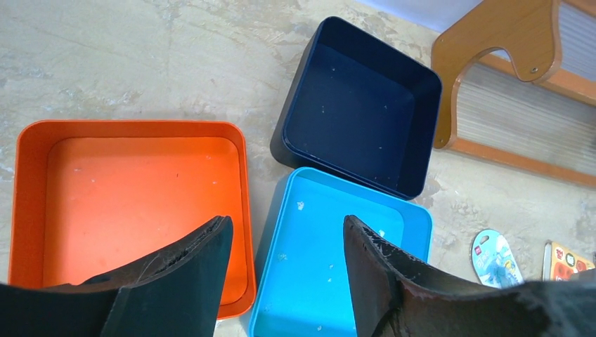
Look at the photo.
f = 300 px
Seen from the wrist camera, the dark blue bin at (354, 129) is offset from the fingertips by 3 in right.
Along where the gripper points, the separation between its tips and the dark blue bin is 9 in.
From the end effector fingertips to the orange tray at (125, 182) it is 9 in.
